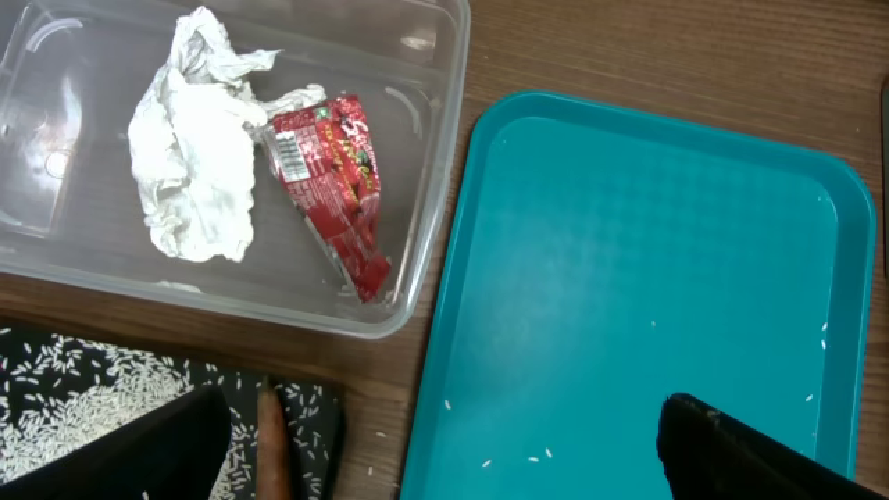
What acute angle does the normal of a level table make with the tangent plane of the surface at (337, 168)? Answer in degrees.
79

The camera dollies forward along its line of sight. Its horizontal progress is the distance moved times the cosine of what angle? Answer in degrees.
82

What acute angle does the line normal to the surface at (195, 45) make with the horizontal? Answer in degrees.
75

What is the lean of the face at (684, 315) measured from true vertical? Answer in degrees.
90

